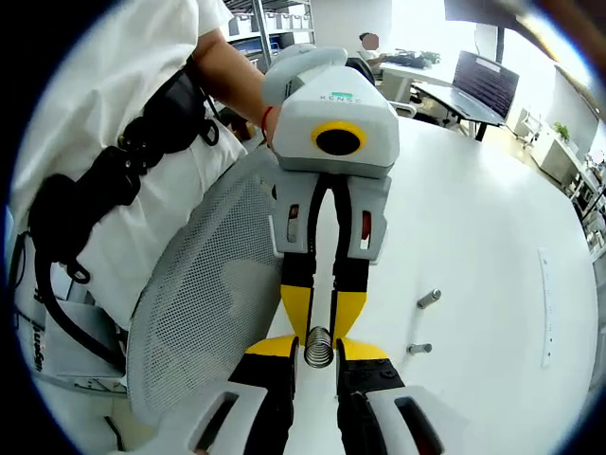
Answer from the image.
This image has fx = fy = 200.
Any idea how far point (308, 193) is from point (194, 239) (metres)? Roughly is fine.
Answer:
0.18
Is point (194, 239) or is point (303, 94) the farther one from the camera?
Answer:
point (194, 239)
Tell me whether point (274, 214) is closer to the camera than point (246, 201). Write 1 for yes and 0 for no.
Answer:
1
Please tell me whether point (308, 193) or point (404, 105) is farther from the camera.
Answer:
point (404, 105)
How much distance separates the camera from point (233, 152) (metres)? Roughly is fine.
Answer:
0.25
